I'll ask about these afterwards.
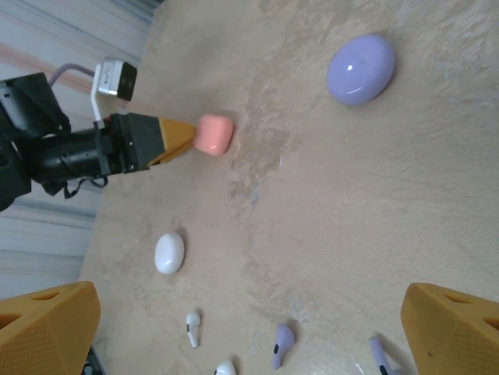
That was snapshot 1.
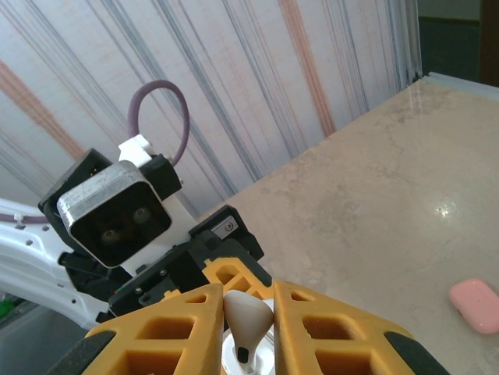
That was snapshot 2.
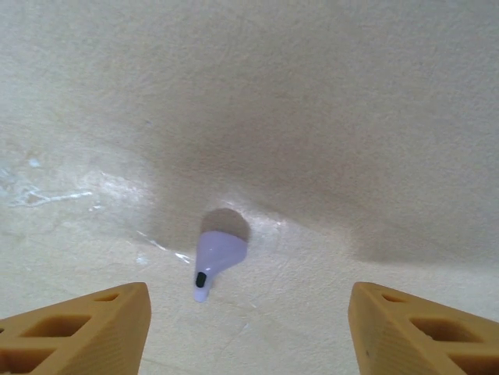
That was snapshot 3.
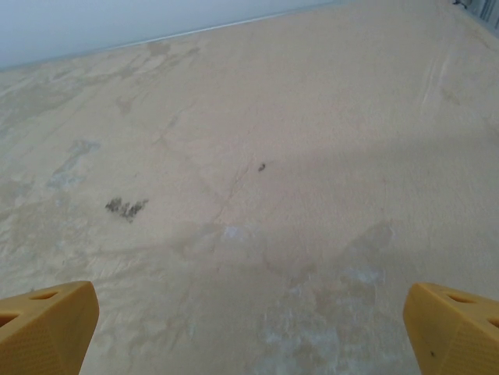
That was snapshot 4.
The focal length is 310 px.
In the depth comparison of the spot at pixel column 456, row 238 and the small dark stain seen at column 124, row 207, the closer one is the spot at pixel column 456, row 238.
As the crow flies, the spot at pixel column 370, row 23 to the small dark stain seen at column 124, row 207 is 30.9 cm.
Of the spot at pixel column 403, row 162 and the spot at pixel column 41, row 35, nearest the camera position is the spot at pixel column 403, row 162.
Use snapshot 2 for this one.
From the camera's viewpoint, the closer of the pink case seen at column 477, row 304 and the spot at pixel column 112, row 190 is the spot at pixel column 112, row 190.
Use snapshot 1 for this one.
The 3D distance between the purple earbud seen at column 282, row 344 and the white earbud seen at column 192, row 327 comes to 12.4 cm.
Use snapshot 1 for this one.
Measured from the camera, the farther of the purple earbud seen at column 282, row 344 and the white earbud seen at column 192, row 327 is the white earbud.
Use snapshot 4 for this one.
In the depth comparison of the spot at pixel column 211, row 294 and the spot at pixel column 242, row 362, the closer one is the spot at pixel column 242, row 362.
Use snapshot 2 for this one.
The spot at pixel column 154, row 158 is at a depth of 17.0 cm.
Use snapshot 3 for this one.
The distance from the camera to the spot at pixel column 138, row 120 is 9.2 cm.
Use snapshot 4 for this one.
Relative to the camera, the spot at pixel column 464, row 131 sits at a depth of 20.7 cm.
